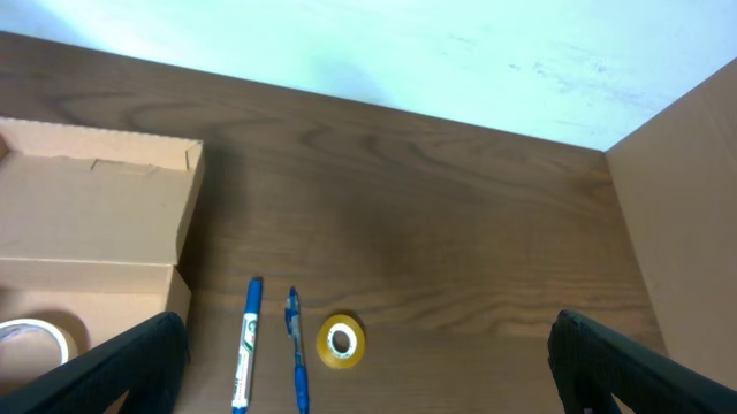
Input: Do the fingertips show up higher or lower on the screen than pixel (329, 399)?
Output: higher
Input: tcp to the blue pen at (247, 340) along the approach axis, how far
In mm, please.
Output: 233 millimetres
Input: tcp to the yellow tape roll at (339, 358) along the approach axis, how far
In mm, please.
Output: 234 millimetres
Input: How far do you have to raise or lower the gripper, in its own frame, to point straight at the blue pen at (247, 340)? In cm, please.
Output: 23.0 centimetres down
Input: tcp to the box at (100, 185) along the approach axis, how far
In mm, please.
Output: 281 millimetres
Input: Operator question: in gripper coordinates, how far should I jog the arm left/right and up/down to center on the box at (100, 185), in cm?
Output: 27.4 centimetres to the left, 6.9 centimetres down
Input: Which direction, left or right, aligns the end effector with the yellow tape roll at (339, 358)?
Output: left
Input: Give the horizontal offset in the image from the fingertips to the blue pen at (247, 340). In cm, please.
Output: 12.9 centimetres to the left
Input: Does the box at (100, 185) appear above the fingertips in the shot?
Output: yes
